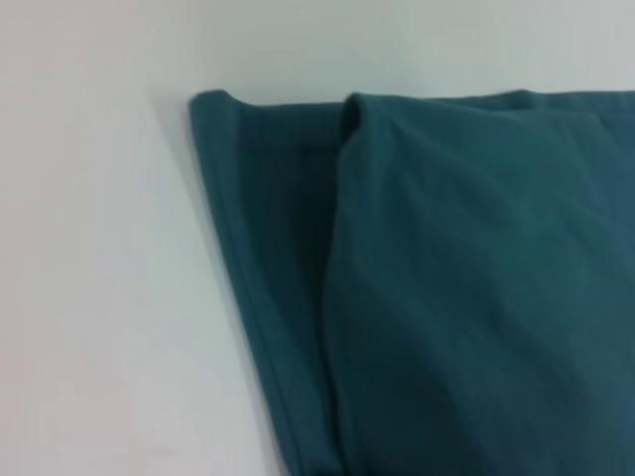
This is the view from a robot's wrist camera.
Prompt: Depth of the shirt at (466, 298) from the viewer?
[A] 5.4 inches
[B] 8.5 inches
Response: [B]

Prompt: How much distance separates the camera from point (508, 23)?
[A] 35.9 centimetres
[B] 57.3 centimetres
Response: [A]

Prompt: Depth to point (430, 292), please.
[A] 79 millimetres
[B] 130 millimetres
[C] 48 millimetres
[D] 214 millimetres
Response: [D]

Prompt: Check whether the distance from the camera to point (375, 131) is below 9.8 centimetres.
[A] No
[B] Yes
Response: [A]

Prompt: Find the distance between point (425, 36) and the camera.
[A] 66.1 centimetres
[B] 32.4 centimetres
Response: [B]

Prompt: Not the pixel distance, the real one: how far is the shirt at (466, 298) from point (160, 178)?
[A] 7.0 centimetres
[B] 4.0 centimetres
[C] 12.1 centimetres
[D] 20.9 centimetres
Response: [C]

